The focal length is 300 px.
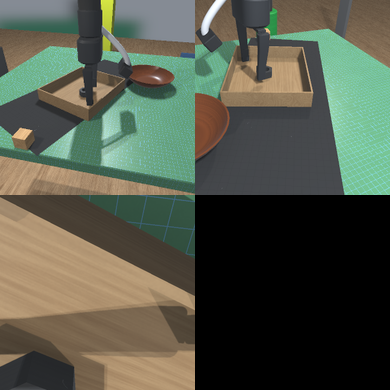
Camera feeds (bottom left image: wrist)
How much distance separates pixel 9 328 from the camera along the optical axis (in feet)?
0.374

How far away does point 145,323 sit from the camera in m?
0.114

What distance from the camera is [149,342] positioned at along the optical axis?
0.119m

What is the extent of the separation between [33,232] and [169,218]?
44 millimetres

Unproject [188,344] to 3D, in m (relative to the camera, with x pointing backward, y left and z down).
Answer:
(-0.120, -0.036, 0.021)

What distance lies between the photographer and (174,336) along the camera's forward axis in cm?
11.8

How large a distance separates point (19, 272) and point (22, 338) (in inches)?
1.17

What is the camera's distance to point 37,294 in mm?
106

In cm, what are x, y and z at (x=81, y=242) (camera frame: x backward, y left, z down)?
(-6.3, 0.3, -1.1)

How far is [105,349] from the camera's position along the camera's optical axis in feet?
0.396

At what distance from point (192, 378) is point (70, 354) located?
0.054 m

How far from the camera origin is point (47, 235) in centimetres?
6.2

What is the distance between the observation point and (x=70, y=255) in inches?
3.89

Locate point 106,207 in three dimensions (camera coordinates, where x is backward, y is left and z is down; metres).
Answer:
(-0.094, -0.003, -0.027)

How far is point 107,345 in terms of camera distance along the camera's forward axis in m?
0.120
